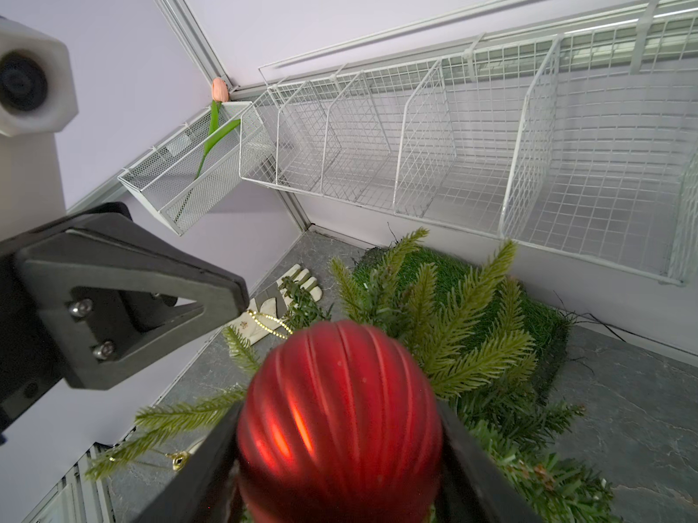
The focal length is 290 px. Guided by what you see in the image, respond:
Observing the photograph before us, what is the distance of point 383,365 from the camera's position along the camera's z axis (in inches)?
2.93

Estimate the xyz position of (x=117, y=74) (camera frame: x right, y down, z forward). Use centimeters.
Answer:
(-43.4, -32.7, 52.0)

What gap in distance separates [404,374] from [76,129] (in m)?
0.702

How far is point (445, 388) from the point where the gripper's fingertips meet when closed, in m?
0.125

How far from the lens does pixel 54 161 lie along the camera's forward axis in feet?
0.399

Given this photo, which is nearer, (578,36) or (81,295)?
(81,295)

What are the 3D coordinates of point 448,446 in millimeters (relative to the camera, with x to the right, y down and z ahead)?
(23, 41, 71)

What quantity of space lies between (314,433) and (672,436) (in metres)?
0.517

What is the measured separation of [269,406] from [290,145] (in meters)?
0.643

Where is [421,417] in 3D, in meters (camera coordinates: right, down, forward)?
(0.017, 0.035, 0.072)

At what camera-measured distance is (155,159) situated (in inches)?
22.74

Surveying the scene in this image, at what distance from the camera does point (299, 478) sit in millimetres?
63

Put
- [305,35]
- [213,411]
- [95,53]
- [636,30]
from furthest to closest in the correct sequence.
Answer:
[95,53]
[305,35]
[636,30]
[213,411]

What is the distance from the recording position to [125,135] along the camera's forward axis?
1.800 feet

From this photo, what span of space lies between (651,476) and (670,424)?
0.065 m

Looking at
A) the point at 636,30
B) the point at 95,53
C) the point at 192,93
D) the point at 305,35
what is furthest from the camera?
the point at 192,93

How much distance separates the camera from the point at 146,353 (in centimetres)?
12.8

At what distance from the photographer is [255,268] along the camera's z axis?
828 mm

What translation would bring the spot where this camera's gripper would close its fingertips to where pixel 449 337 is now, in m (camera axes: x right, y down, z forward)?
(0.067, -0.004, 0.092)

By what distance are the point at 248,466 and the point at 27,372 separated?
0.120m

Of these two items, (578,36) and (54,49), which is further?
(578,36)

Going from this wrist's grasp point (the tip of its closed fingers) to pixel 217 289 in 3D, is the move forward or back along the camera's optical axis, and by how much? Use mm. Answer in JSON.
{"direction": "forward", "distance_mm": 22}

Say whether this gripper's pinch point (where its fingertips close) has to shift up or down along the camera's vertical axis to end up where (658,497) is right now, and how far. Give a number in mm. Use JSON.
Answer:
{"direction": "down", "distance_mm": 193}

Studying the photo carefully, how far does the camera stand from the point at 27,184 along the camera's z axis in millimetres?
114

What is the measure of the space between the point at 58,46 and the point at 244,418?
137mm

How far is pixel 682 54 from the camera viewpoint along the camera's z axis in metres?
0.219

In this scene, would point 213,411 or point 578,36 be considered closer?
point 213,411
